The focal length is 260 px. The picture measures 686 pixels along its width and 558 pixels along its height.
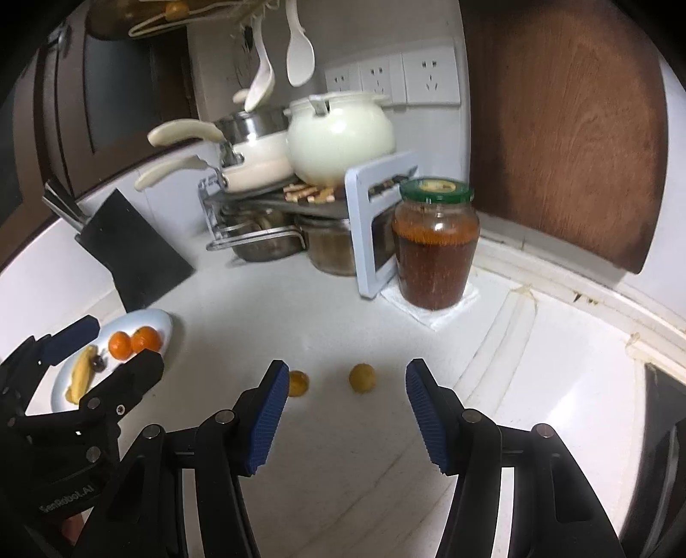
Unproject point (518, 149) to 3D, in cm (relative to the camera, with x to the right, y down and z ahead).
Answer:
(20.6, -17.4, 23.2)

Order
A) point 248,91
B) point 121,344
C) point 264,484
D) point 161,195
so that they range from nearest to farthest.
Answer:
point 264,484 → point 121,344 → point 248,91 → point 161,195

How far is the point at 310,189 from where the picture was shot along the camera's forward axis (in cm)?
34.4

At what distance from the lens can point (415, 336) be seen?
292 millimetres

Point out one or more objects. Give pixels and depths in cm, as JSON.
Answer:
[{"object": "raised counter ridge", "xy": [492, 335], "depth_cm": 27.3}]

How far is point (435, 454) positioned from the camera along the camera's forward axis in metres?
0.071

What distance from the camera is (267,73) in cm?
30.7

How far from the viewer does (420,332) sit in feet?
0.968

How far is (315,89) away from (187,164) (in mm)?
286

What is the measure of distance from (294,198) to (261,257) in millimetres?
176

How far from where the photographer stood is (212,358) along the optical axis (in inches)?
11.65

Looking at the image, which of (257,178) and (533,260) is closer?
(533,260)

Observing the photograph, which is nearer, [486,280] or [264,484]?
[264,484]

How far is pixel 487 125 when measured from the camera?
243 millimetres

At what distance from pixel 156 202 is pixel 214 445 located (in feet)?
1.929

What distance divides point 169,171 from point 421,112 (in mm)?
405

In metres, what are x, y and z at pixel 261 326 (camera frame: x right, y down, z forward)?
(-0.113, 0.043, 0.336)

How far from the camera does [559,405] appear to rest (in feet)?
0.599
